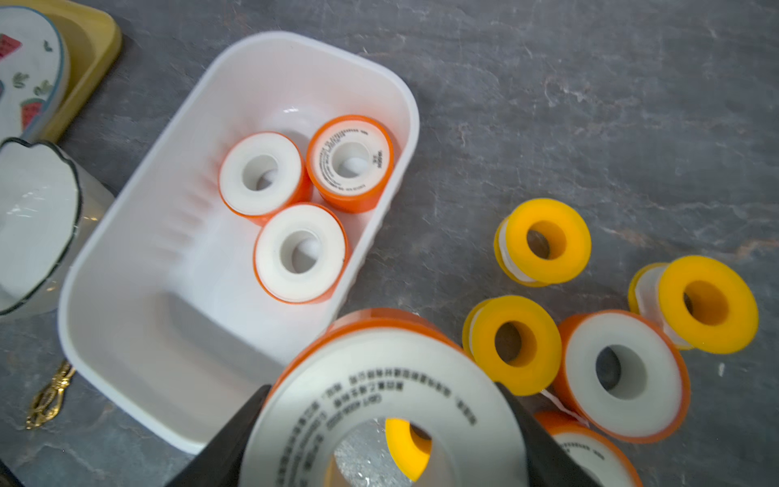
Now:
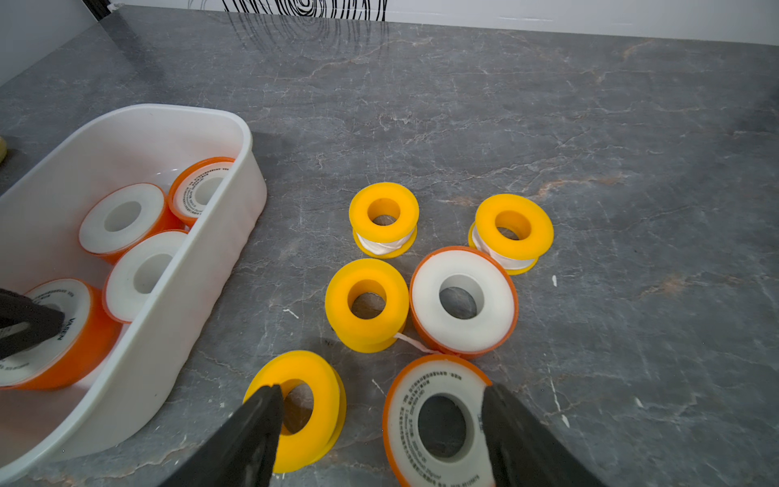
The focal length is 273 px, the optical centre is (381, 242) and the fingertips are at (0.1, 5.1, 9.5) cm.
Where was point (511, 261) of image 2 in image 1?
[688, 345]
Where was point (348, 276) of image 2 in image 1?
[499, 312]
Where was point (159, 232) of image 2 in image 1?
[300, 203]
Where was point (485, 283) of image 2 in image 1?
[653, 365]
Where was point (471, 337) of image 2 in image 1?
[622, 418]
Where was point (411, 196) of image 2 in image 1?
[583, 226]
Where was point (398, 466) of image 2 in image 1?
out of view
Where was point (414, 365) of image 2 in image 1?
[557, 430]
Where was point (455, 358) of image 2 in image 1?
[603, 438]
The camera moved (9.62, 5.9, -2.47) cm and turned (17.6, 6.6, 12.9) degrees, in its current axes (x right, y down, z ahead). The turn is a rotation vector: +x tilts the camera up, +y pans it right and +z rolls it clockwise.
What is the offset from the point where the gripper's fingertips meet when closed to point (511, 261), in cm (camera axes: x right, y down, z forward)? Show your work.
Match in image 1: (688, 345)
Lens distortion: small
Corrected for the turn = (688, 345) rotated by (-17.6, -6.6, -12.9) degrees = (680, 360)
Parallax in x = 680 - 511 = 169 px
Pixels from centre = 680 - 381 = 299 px
Depth = (focal length · move right - pixels from centre · move ahead) / parallax = (273 · 9.62 - 299 · (-2.47)) / 169 = (2626.26 - (-738.53)) / 169 = 3364.79 / 169 = 19.9 cm
Right of the camera = (x - centre x) · depth / focal length = (511 - 381) · 19.9 / 273 = 9.5 cm
Down from the camera = (y - centre y) · depth / focal length = (261 - 242) · 19.9 / 273 = 1.4 cm
Offset = (right, down, depth) - fingertips = (9.5, 1.4, 19.9) - (0.1, 5.1, 9.5) = (9.4, -3.7, 10.4) cm
Would closing now pinch that exact spot? no
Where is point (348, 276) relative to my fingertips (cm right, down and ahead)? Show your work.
Match in image 1: (499, 312)
Lens distortion: small
Corrected for the turn = (499, 312) rotated by (-17.6, -6.6, -12.9) degrees = (498, 377)
Parallax in x = 498 - 348 = 150 px
Pixels from centre = 498 - 381 = 117 px
Depth = (focal length · move right - pixels from centre · move ahead) / parallax = (273 · 9.62 - 117 · (-2.47)) / 150 = (2626.26 - (-288.99)) / 150 = 2915.25 / 150 = 19.4 cm
Right of the camera = (x - centre x) · depth / focal length = (348 - 381) · 19.4 / 273 = -2.3 cm
Down from the camera = (y - centre y) · depth / focal length = (276 - 242) · 19.4 / 273 = 2.4 cm
Offset = (right, down, depth) - fingertips = (-2.3, 2.4, 19.4) - (0.1, 5.1, 9.5) = (-2.4, -2.7, 9.9) cm
Would closing now pinch that exact spot? no
